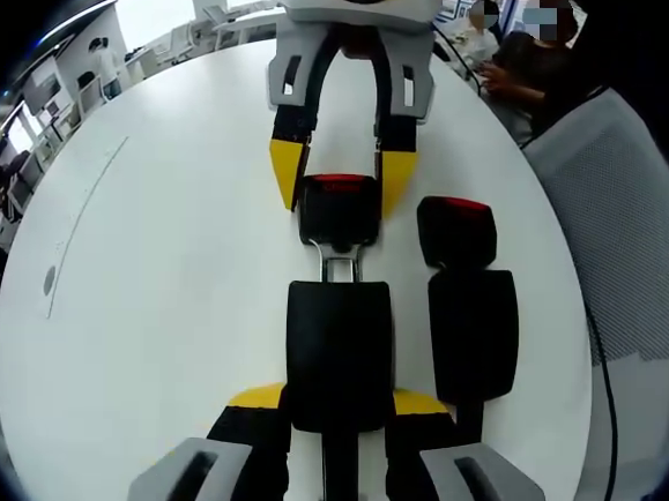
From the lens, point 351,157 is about 8.1 in away.
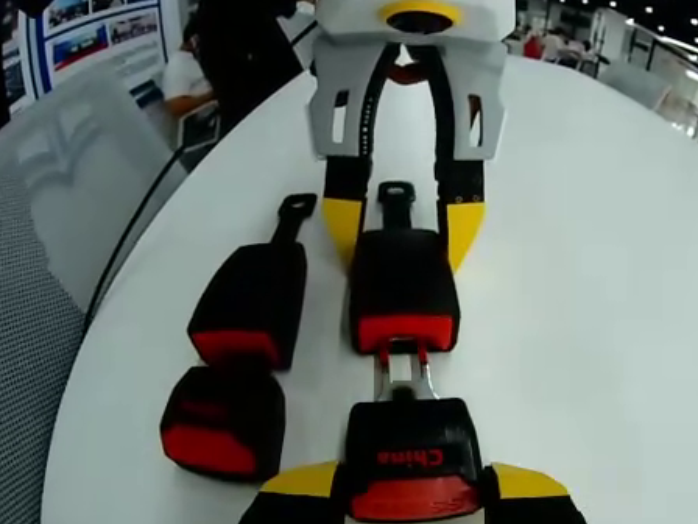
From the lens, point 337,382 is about 6.0 in away.
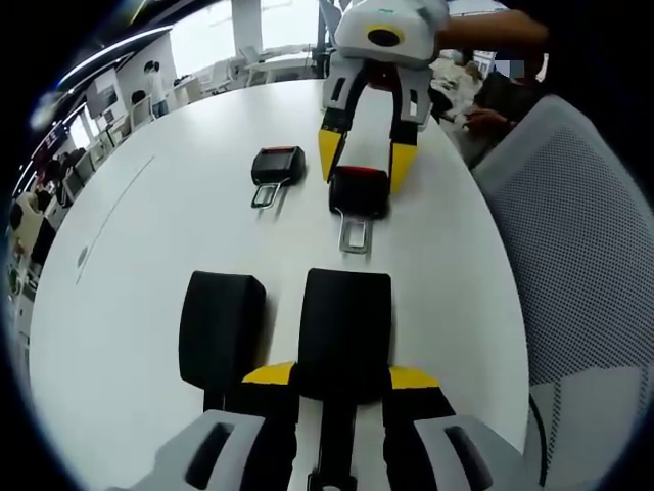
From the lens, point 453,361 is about 5.1 in away.
